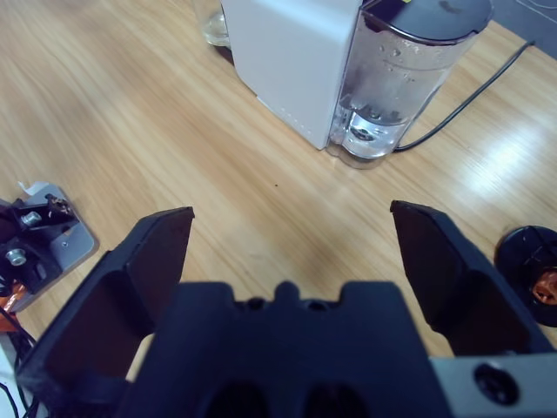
distance from camera to the surface at x=143, y=65 (inches) ... 15.2
the surface at x=486, y=295 distance from lens (inches) ... 2.7
the surface at x=522, y=257 z distance from camera (inches) ... 11.0
viewer distance to the surface at x=91, y=18 (inches) ... 16.7
the surface at x=126, y=190 camera distance (inches) ... 12.3
proximity winner the surface at x=174, y=353 vs the surface at x=210, y=191 ... surface at x=174, y=353
true distance the surface at x=522, y=257 to the surface at x=174, y=353 (inches) ... 14.3
